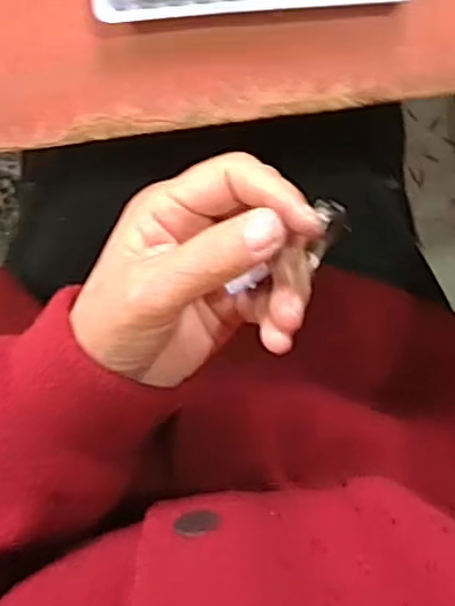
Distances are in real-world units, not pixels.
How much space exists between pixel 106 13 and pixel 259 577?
0.223 metres

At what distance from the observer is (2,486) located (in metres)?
0.284

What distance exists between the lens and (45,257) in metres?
0.358

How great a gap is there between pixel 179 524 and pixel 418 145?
65.2 cm

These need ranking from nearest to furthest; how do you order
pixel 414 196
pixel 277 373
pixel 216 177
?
pixel 216 177 < pixel 277 373 < pixel 414 196

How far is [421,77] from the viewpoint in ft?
0.910

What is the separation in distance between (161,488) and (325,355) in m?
0.115

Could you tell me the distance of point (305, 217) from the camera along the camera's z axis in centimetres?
24.1

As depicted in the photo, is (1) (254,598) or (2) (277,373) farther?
(2) (277,373)

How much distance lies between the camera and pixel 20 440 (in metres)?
0.279

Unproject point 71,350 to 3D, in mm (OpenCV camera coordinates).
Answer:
(-60, 16, 273)

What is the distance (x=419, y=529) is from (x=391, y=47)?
0.655 ft

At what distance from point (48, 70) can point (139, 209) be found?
0.221ft

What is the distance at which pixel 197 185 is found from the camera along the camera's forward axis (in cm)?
26.6

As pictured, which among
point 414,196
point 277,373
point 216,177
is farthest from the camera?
point 414,196

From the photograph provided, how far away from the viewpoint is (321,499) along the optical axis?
13.44 inches

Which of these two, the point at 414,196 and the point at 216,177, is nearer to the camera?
the point at 216,177

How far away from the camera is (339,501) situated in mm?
340

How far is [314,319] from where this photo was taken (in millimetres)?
404

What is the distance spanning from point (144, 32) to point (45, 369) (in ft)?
0.455

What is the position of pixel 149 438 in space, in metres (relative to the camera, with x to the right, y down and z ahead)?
(-0.041, 0.069, 0.390)

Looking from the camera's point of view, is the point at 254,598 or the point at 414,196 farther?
the point at 414,196

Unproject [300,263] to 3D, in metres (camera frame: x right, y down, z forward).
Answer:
(0.028, -0.016, 0.262)
